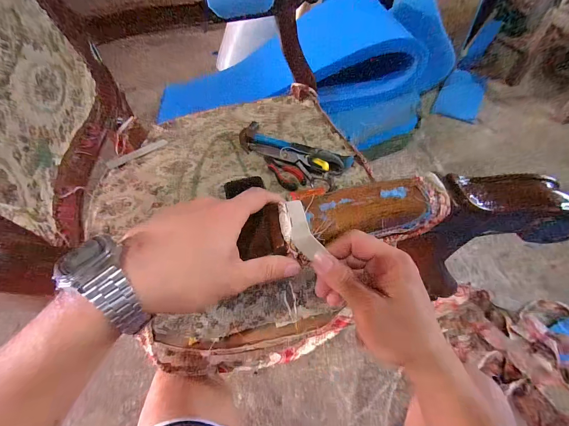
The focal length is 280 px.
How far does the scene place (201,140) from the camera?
0.69 metres

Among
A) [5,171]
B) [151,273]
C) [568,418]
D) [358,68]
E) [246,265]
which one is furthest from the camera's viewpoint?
[358,68]

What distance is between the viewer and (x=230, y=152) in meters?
0.66

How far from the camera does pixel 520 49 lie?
1.53 meters

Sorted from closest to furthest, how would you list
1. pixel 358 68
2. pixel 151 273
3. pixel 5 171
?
pixel 151 273, pixel 5 171, pixel 358 68

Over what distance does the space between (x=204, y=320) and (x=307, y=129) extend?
50.7 centimetres

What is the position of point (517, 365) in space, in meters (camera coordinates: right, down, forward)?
(0.532, 0.349, 0.643)

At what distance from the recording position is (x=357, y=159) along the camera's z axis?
2.115 ft

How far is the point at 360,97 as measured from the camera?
4.098ft

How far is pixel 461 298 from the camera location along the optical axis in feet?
2.52

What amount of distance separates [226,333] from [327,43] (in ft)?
4.01

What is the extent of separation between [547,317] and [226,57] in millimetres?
1697

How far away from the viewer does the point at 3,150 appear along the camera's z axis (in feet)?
1.15

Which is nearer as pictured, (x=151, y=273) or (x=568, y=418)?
(x=151, y=273)

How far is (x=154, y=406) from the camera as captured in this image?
45.0 cm

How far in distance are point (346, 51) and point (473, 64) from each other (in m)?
1.03

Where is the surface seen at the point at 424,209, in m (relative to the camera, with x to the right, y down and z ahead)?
(0.119, -0.003, 0.239)

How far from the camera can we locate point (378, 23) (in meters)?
1.17

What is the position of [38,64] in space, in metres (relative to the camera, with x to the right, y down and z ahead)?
(-0.393, -0.237, 0.450)

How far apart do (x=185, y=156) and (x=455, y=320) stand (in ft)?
2.69

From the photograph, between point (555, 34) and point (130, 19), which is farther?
point (555, 34)

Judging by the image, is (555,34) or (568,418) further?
(555,34)

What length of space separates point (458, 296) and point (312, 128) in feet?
1.98
